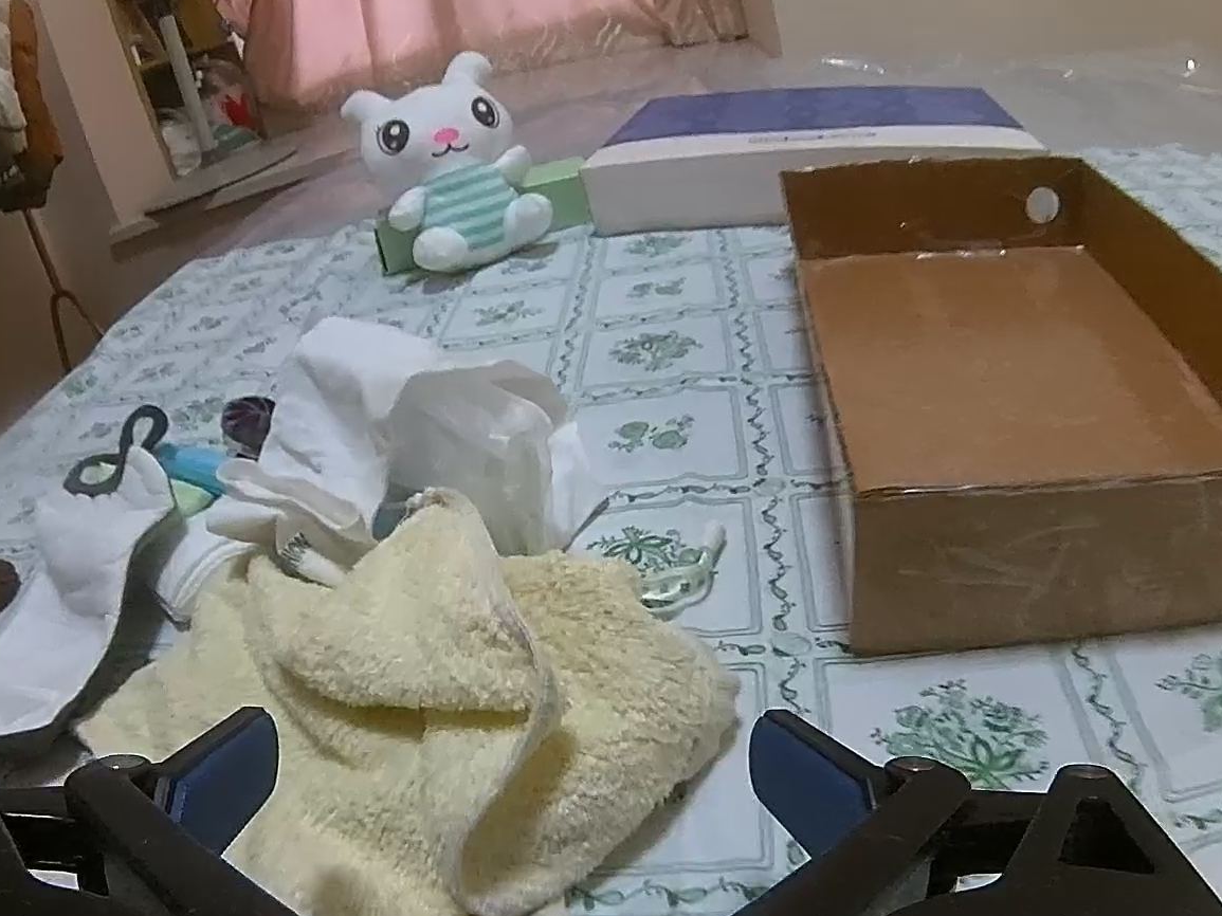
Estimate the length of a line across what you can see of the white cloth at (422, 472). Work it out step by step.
Physical size ≈ 13.9 cm
Endpoints: (269, 430), (588, 518)
Apparent size = √((588 − 269)² + (518 − 430)²) = 331 px
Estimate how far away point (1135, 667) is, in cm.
18.9
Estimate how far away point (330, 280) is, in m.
0.643
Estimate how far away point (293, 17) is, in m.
1.848
